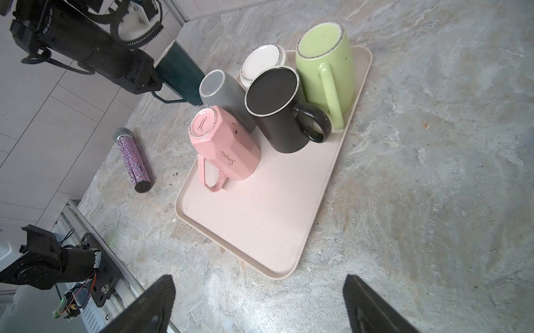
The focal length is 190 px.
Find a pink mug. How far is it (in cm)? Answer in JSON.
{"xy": [223, 143], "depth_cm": 26.9}
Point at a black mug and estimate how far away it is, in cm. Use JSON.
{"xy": [275, 100], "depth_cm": 24.6}
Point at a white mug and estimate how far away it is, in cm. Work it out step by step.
Location: (267, 56)
Endpoints: (239, 76), (283, 49)
Size in pixels = √((283 − 239)² + (76 − 49)²) = 52 px
Physical size ≈ 8.0 cm
Depth = focal length × physical size ÷ size in pixels = 190 × 8.0 ÷ 52 = 29.2 cm
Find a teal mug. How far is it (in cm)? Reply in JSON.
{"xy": [180, 74], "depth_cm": 39.5}
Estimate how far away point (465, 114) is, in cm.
23.5
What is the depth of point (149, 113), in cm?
58.3
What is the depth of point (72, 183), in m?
0.610
